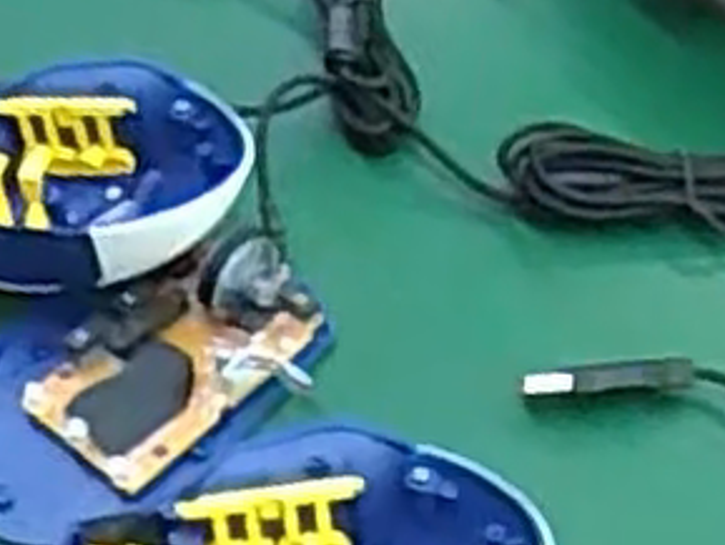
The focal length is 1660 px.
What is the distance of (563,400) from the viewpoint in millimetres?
458

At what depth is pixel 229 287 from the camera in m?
0.454

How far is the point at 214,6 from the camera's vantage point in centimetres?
56.7

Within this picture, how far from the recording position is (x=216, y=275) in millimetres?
449

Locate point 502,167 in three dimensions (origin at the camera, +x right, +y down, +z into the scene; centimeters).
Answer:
(4.2, -3.2, 50.1)

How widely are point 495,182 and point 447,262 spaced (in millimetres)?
29

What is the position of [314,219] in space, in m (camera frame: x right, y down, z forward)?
(-0.014, -0.016, 0.503)

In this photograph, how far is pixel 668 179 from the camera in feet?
1.615

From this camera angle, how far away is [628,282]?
0.484 m

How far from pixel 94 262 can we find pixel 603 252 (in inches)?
5.89

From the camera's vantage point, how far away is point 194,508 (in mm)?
399

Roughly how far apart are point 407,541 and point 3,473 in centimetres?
11.1

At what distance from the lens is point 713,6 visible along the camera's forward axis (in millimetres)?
571

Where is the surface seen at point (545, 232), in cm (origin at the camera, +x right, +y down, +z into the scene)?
(5.5, -1.2, 49.6)

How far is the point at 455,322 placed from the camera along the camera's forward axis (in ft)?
1.583
